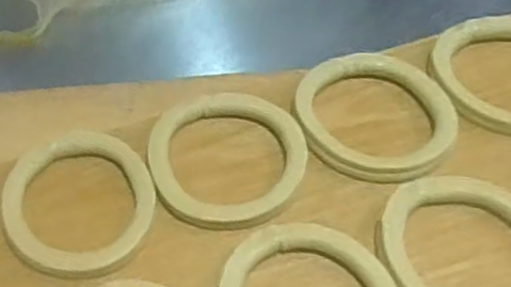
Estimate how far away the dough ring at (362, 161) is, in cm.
65.2
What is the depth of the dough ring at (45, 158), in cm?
60.3
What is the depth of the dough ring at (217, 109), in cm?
63.3
